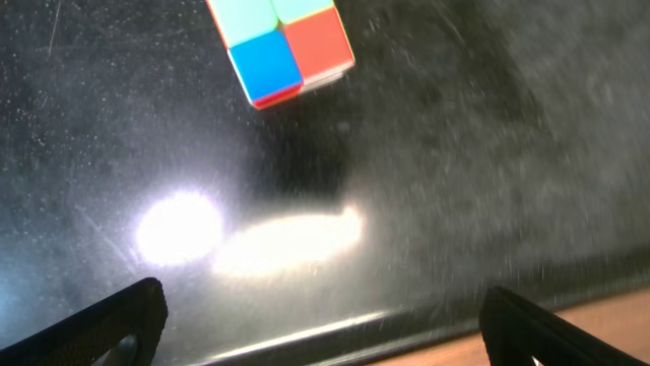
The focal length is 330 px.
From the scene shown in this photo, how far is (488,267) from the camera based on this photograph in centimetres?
22.3

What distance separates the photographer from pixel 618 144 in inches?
8.63

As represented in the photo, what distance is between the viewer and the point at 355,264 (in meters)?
0.213

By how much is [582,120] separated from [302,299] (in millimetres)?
215

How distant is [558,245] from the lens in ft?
0.740

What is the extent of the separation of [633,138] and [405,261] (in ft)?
0.566

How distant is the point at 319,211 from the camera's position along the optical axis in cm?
20.5

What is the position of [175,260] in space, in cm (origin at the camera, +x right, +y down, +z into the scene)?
(-8.9, 4.5, 20.0)

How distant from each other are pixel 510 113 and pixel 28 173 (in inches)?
11.26

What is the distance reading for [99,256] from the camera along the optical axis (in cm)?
19.5

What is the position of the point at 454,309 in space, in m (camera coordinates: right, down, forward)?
(0.089, 0.084, 0.224)

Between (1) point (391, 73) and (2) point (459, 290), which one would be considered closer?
(1) point (391, 73)

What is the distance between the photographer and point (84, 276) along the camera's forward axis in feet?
0.641

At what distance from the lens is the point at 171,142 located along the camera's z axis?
19.0 centimetres

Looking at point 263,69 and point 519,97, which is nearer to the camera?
point 263,69

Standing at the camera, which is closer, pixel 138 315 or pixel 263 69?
pixel 138 315

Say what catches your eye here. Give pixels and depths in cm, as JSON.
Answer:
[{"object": "cube", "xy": [279, 46], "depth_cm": 14.1}]

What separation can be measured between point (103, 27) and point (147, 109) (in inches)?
1.85
